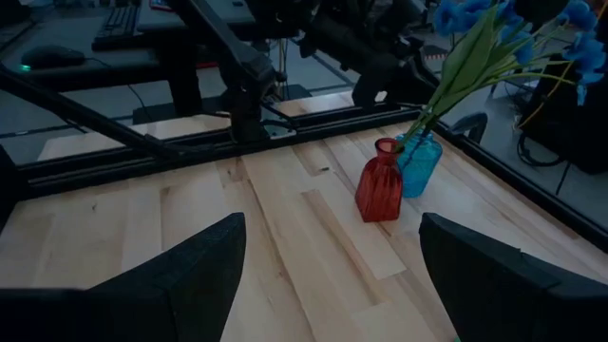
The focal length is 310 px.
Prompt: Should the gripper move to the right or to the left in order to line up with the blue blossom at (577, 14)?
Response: Right

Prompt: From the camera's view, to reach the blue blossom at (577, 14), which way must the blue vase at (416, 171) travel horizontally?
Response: Right

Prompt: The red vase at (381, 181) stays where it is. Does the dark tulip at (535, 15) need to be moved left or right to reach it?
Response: Left

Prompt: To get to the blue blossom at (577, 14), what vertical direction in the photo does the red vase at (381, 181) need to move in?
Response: Up

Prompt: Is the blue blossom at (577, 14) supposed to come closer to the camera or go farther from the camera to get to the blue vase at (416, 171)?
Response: Farther

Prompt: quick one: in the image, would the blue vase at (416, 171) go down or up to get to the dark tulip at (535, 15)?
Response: Up

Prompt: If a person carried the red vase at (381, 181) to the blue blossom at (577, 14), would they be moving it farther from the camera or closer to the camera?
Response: Closer

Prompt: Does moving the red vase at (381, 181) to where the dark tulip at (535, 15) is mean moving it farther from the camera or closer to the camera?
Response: Closer

